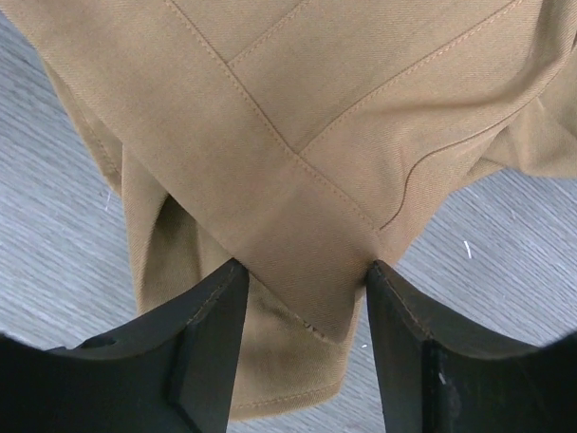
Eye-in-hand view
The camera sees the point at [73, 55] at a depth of 13 cm.
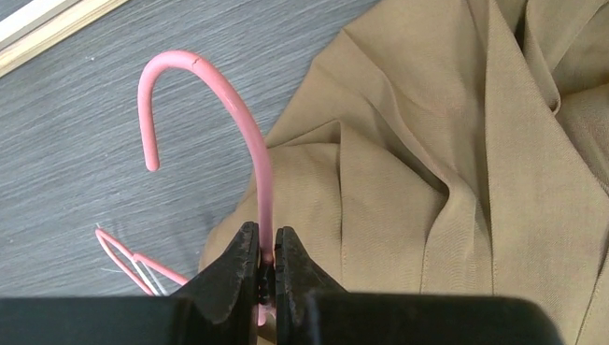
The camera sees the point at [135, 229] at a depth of 33 cm.
